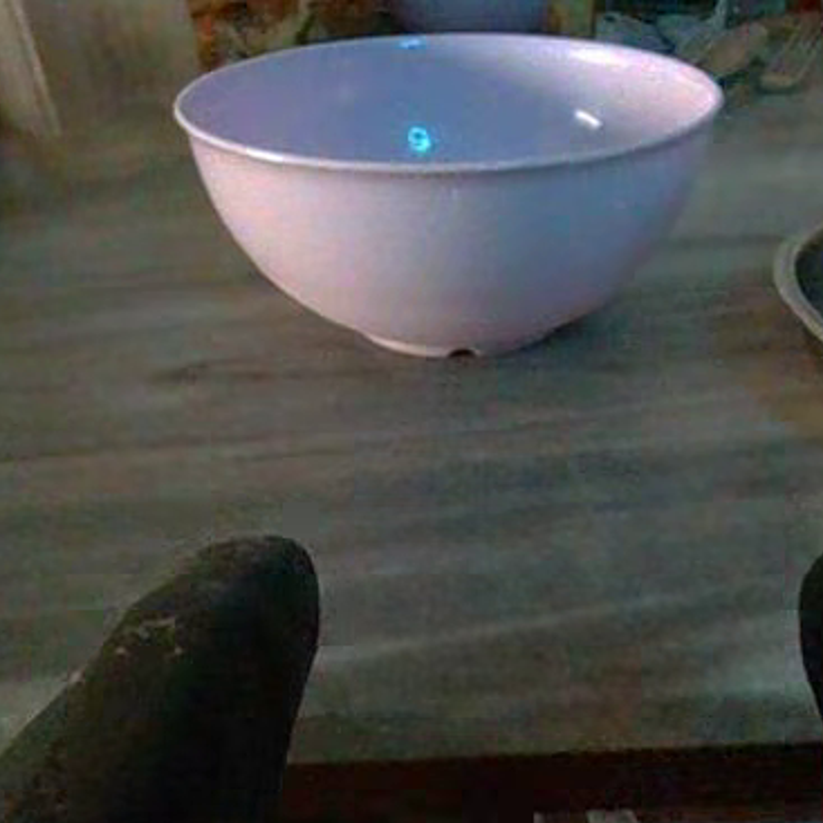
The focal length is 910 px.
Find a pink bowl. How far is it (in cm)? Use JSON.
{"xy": [447, 180], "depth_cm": 20.3}
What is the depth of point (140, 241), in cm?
31.2
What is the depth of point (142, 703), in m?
0.07
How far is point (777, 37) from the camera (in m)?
0.54
